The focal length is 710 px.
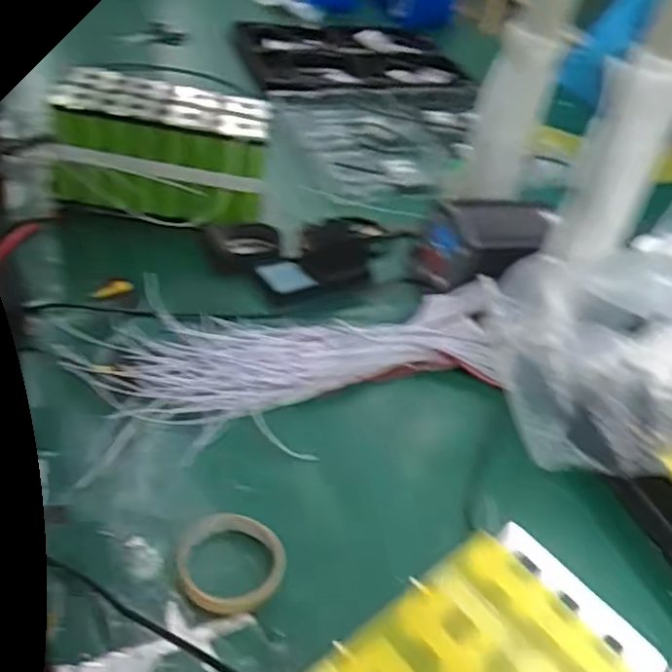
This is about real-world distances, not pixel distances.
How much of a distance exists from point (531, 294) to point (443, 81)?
2.661ft

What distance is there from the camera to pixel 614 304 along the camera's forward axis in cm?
71.5

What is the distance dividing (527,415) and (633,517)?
5.24 inches

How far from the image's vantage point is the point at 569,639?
1.478 ft

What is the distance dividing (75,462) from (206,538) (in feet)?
0.456

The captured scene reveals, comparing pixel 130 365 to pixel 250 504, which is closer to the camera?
pixel 250 504

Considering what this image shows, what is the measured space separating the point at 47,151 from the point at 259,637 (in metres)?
0.619

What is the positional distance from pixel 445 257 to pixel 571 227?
0.544 feet

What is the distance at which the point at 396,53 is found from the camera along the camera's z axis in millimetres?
1462

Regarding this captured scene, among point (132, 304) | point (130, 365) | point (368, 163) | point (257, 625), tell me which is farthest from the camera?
point (368, 163)

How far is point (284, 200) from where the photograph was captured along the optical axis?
1.045 metres

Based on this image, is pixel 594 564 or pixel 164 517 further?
pixel 594 564

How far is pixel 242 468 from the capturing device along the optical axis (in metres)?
0.666

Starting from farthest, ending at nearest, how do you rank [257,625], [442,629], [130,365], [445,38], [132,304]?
1. [445,38]
2. [132,304]
3. [130,365]
4. [257,625]
5. [442,629]

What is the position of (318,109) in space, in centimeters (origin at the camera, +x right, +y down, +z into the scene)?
(-3.0, -40.0, 125.5)

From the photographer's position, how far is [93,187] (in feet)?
2.791

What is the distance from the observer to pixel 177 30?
1337mm

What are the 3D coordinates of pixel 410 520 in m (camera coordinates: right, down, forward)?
(0.075, 0.187, 0.719)

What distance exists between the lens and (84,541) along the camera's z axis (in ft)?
1.895

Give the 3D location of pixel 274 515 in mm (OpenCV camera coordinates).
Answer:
(-58, 170, 671)

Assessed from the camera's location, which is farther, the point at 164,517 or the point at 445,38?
the point at 445,38

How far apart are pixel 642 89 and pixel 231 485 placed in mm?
557

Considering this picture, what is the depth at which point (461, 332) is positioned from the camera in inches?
32.60
